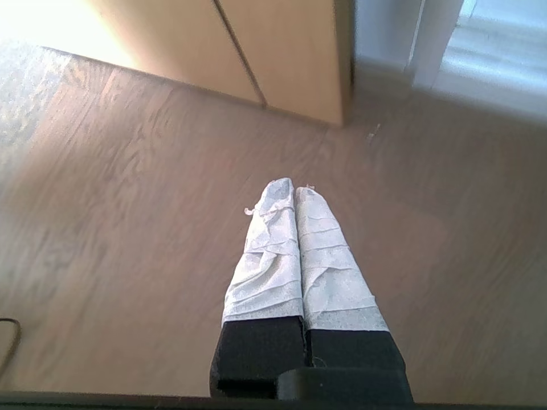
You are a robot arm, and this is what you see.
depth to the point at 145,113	80 centimeters
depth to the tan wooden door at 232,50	57 centimeters
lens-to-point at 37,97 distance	87 centimeters
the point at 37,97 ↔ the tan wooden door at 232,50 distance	59 centimeters
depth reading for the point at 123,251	74 centimeters
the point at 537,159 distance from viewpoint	64 centimeters
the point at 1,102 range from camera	89 centimeters
